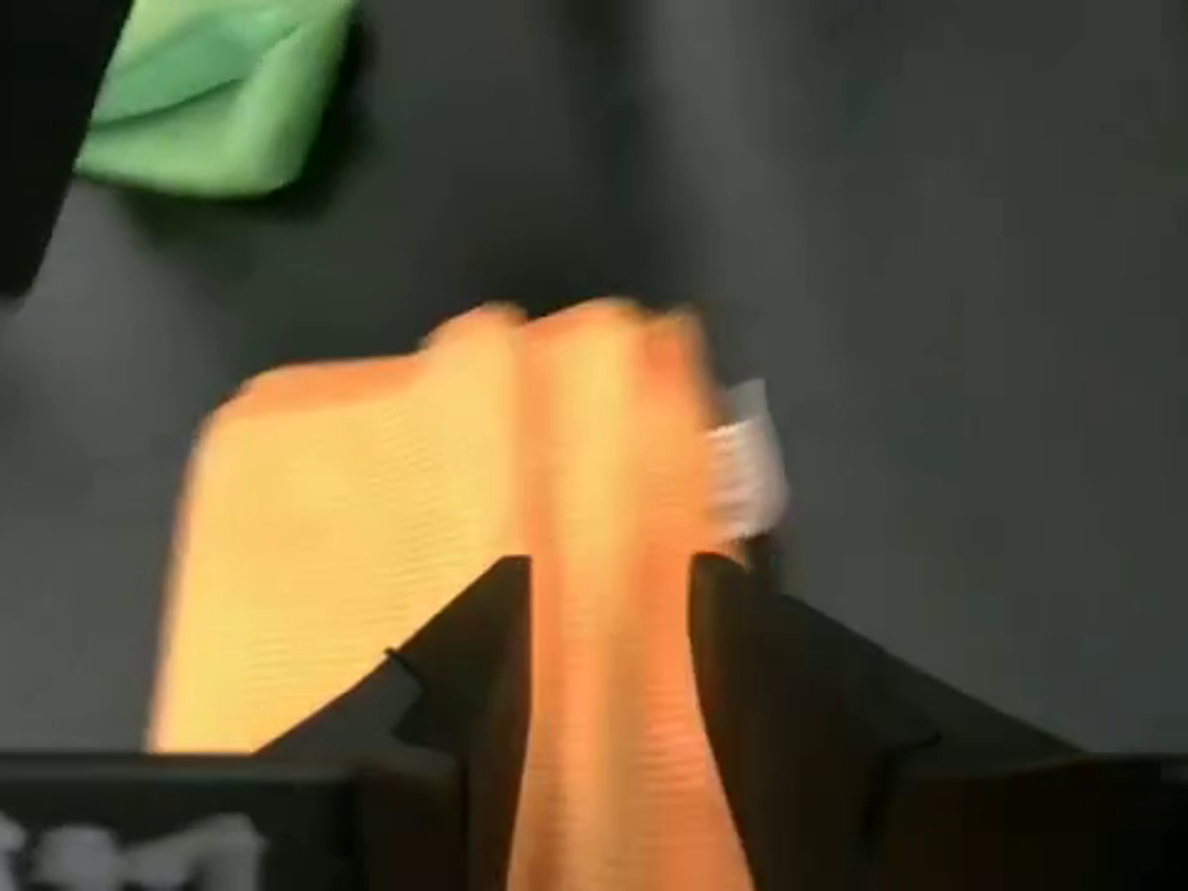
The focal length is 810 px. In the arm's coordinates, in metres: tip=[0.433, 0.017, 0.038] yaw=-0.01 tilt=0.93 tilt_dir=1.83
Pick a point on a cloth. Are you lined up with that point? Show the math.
Cloth: pixel (221, 65)
Spot straight below the gripper: (670, 663)
Error right in the picture ≈ -0.120 m
Error up in the picture ≈ 0.192 m
Picture right, in the arm's axes = (cos(yaw), sin(yaw)) = (cos(-0.01), sin(-0.01)) = (1.000, -0.010)
Picture up, in the arm's axes = (-sin(yaw), cos(yaw)) = (0.010, 1.000)
Move = error right × picture right + error up × picture up = -0.120 × (1.000, -0.010) + 0.192 × (0.010, 1.000) = (-0.118, 0.193) m
New position = tip + move = (0.433, 0.017) + (-0.118, 0.193) = (0.315, 0.210) m
Length of the move = √((-0.118)² + 0.193²) = 0.226 m
Lined up (within 0.02 m)? 0.226 ≥ 0.02, so no
